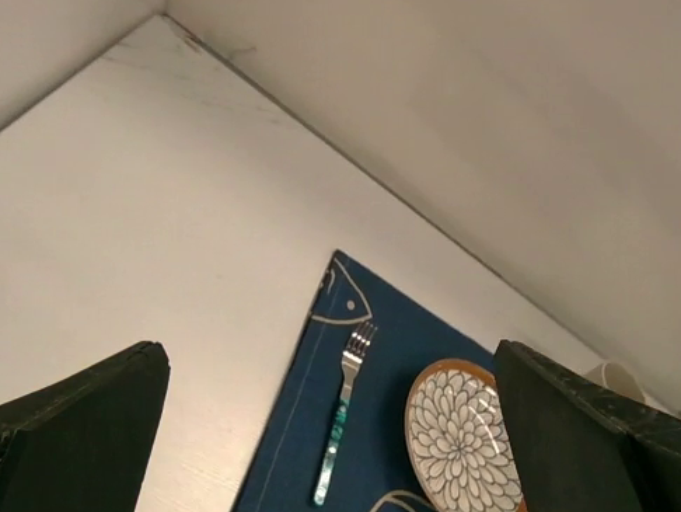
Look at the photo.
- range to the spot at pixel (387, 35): 69.2 centimeters
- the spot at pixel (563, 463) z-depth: 9.9 centimeters
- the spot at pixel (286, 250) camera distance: 65.6 centimeters
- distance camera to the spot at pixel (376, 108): 76.6 centimeters
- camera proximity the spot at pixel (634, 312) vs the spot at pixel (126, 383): the spot at pixel (126, 383)
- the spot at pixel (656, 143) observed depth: 67.7 centimeters
